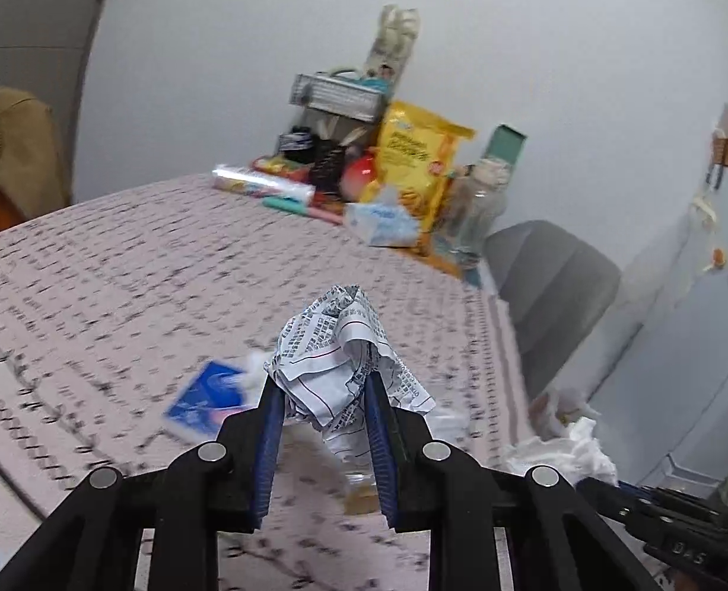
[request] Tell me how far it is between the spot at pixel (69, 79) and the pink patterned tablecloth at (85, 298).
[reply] 172.5 centimetres
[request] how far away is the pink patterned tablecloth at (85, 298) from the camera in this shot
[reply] 27.9 centimetres
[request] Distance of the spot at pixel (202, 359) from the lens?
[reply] 28.5 centimetres
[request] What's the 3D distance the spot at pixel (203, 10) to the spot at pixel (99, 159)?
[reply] 87.6 centimetres
